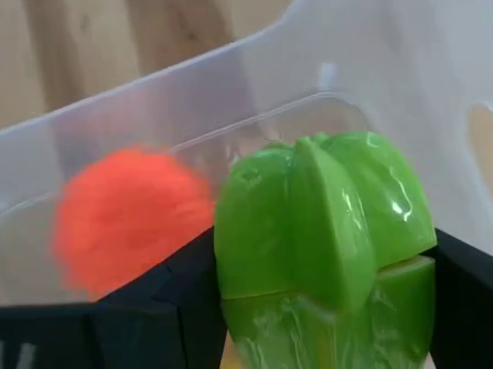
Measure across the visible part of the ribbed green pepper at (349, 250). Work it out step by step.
Real size ~ 4.6 cm
Endpoints: (215, 250), (424, 250)
Size in pixels = 424 - 215 = 209 px
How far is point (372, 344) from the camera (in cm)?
7.6
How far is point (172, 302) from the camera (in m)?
0.060
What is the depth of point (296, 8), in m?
0.157
